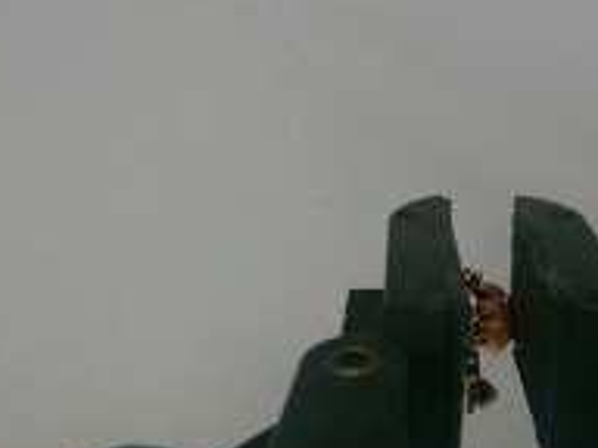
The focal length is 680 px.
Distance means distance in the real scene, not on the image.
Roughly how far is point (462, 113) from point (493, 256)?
0.146ft

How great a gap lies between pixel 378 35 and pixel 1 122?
0.12m

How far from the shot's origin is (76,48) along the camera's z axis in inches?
9.41

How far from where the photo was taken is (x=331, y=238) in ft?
0.60

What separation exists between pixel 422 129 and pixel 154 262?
83mm

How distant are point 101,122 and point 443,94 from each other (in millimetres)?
106

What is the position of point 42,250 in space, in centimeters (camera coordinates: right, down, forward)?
(-7.2, 0.7, 20.8)

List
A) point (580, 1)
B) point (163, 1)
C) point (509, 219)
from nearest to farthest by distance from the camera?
1. point (509, 219)
2. point (580, 1)
3. point (163, 1)

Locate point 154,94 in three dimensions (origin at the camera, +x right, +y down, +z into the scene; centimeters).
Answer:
(-4.4, -4.0, 22.1)

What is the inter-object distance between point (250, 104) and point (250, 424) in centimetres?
9.4

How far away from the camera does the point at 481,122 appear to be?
184 mm

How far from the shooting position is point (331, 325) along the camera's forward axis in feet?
0.57

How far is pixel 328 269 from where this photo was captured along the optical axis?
0.590 ft

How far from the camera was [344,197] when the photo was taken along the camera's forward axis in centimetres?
18.7

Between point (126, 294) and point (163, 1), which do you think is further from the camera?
point (163, 1)

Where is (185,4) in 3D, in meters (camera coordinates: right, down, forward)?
(-0.037, -0.073, 0.234)

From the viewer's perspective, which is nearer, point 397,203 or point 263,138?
point 397,203

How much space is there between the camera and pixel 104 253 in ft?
0.66

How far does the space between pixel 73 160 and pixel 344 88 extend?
8.5 centimetres

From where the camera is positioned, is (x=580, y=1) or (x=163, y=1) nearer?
(x=580, y=1)

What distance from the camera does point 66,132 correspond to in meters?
0.22

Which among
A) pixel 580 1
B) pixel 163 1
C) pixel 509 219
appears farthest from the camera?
pixel 163 1

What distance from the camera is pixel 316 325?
0.17 meters
